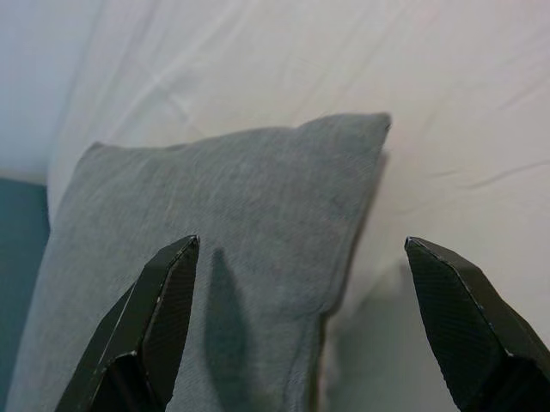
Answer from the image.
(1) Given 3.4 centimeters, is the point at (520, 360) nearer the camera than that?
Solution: no
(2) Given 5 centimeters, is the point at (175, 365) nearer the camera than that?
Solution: no
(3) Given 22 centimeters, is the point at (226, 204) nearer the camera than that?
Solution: yes
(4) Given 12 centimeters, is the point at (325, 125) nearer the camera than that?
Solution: no
